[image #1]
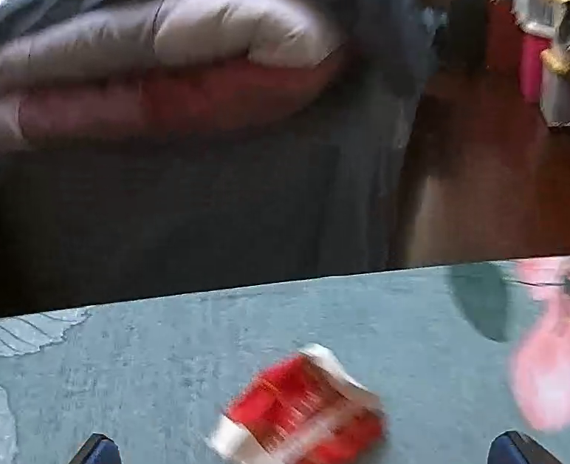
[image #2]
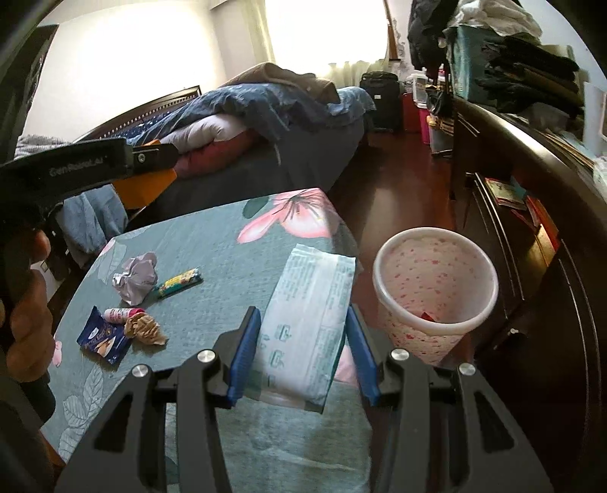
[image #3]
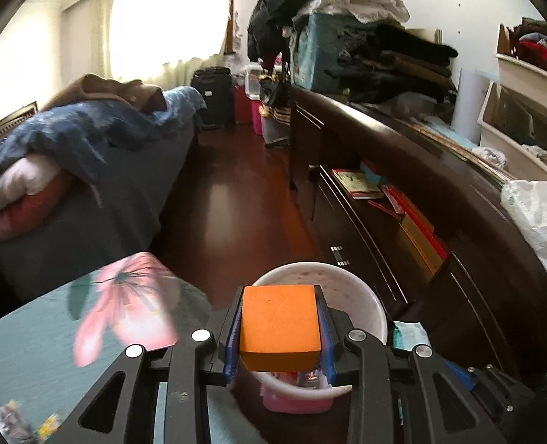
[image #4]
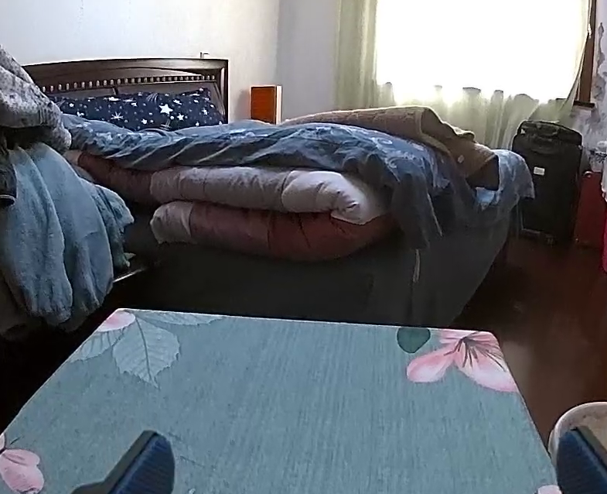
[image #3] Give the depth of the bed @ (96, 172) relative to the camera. around 36.9cm
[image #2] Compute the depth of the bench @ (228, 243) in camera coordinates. around 34.4cm
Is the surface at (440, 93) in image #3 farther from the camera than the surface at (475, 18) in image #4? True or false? false
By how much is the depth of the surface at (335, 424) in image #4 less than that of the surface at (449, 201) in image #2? 73.9cm
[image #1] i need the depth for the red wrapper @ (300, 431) around 18.7cm
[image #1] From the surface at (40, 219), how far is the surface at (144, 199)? around 21.9cm
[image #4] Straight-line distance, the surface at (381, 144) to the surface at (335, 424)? around 55.8cm
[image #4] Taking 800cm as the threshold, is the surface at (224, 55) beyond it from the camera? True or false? false
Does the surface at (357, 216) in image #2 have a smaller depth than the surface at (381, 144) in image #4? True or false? false
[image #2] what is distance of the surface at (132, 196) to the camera around 12.3cm
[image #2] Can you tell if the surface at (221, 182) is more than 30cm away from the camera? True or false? true
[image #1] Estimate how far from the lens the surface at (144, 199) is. around 55.6cm
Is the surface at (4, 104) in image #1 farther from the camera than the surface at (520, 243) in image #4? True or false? false
